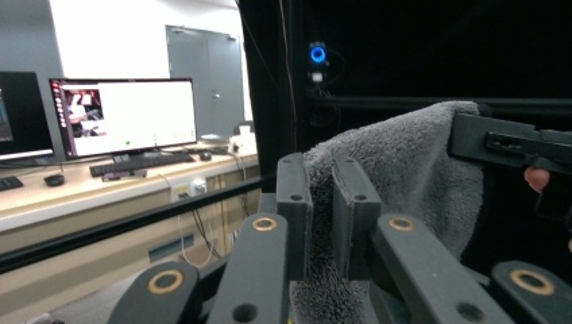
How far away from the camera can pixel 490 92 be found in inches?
34.85

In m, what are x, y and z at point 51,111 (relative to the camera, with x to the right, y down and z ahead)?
(-1.036, -0.225, 1.283)

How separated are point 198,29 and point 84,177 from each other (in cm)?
375.1

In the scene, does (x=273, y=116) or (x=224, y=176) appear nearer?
(x=273, y=116)

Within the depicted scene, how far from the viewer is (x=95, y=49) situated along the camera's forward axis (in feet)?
10.557

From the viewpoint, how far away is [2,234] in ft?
2.944

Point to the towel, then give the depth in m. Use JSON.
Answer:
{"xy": [405, 168], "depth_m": 0.154}

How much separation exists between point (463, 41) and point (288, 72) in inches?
24.84

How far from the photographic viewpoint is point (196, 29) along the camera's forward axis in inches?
168.71

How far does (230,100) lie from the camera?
5.137 metres

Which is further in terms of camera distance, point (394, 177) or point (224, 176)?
point (224, 176)

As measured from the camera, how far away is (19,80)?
1.192m

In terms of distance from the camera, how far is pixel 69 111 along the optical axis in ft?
4.228

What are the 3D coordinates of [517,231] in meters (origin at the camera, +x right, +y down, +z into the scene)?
(0.674, 0.202, 0.847)

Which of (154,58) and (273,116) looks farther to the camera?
(154,58)

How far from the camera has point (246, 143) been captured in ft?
5.839

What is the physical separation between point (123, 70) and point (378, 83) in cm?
339.4

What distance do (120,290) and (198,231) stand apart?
0.652 metres
